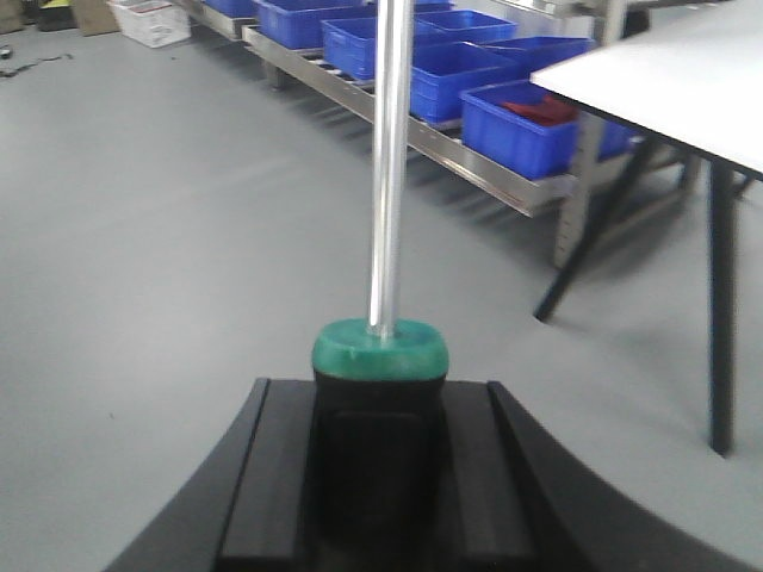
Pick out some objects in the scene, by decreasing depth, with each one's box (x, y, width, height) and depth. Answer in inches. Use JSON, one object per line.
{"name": "blue plastic bin", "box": [416, 10, 101, 34], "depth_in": 111.9}
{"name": "blue plastic bin", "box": [323, 18, 125, 62], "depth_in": 89.2}
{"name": "blue plastic bin", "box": [410, 43, 111, 81], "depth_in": 89.0}
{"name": "blue plastic bin", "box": [461, 80, 171, 99], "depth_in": 63.5}
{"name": "white table", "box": [532, 0, 231, 454], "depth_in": 48.8}

